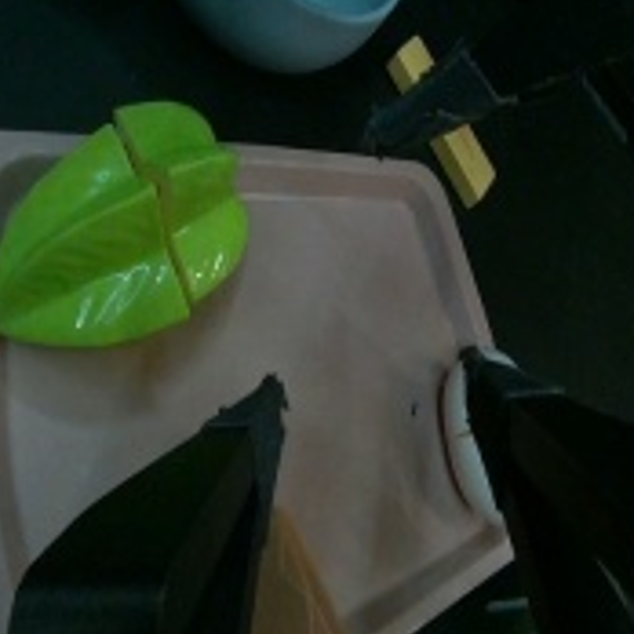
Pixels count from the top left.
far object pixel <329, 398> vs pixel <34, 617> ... pixel <329, 398>
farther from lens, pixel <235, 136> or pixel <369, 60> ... pixel <369, 60>
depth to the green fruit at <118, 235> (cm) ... 17.5
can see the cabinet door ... false
